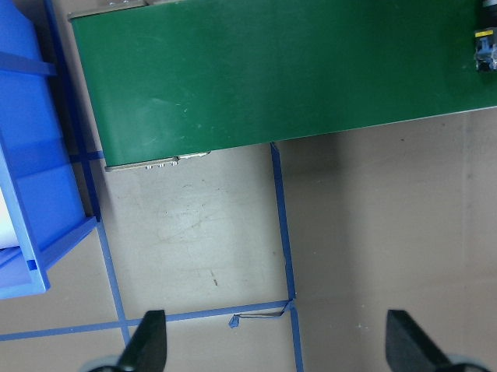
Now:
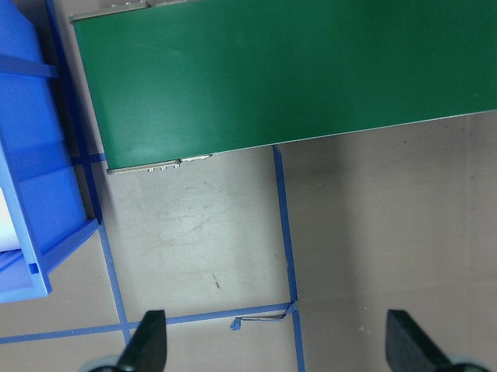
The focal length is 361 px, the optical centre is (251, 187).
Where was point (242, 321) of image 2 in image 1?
[240, 319]
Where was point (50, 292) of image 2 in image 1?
[48, 288]
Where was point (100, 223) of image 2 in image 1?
[98, 221]
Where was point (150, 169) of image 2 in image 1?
[148, 166]
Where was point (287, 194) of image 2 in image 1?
[285, 192]
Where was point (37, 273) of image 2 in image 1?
[35, 270]
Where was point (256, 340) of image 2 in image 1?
[254, 337]
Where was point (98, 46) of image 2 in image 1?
[96, 44]
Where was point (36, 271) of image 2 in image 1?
[34, 267]
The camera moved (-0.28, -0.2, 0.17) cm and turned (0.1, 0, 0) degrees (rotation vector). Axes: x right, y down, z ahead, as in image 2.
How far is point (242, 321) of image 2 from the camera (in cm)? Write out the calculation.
Match in image 1: (240, 319)
Lens distortion: small
Corrected for the turn = (240, 319) rotated by (-0.1, 0, 0) degrees = (240, 320)
Parallax in x = 240 - 242 = -2 px, too small to triangulate
Depth by eye ~ 50.5 cm
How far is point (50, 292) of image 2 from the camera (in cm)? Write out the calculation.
Match in image 1: (48, 288)
Lens distortion: small
Corrected for the turn = (48, 288) rotated by (-0.1, 0, 0) degrees = (48, 289)
Parallax in y = 289 - 292 = -3 px, too small to triangulate
Depth by eye ~ 34.5 cm
